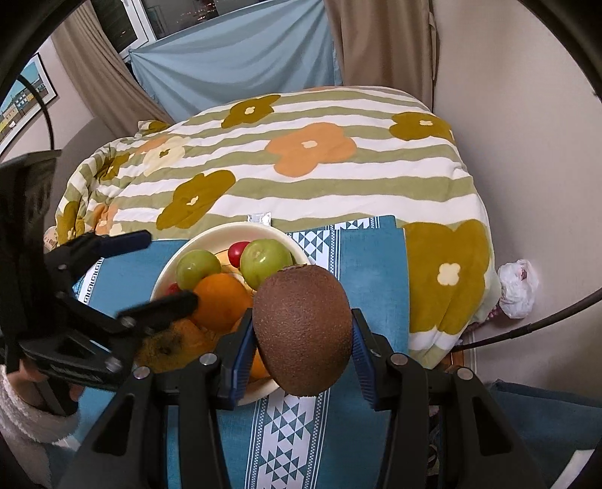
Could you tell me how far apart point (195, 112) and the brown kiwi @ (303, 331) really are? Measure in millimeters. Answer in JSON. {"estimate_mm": 1725}
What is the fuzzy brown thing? A kiwi
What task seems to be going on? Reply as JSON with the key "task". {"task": "moving fruit with grippers"}
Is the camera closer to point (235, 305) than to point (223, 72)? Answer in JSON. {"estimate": true}
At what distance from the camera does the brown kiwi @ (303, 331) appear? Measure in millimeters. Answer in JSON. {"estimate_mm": 93}
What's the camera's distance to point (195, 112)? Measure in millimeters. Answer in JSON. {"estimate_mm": 1250}
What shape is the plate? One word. Round
